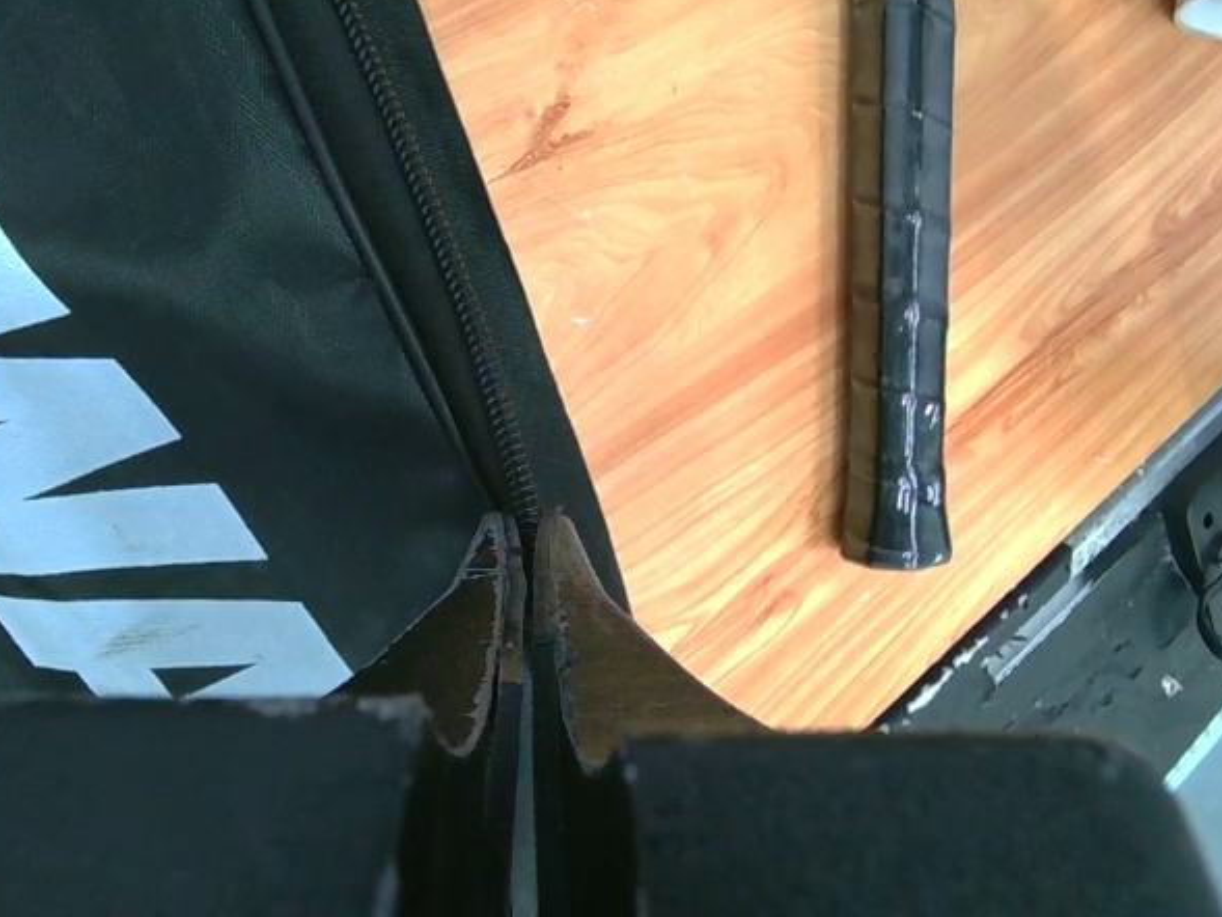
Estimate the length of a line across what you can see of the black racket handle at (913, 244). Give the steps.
Actual span: about 2.6 cm
Endpoints: (850, 244), (948, 244)
Span in pixels = 948 - 850 = 98 px
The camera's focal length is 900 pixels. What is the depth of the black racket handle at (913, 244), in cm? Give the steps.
Depth = focal length * actual span / span in pixels = 900 * 2.6 / 98 = 23.9 cm
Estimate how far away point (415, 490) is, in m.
0.193
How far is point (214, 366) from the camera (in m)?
0.174
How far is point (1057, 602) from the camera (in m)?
0.311
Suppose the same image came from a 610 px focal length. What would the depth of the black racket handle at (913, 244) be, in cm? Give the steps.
Depth = focal length * actual span / span in pixels = 610 * 2.6 / 98 = 16.2 cm
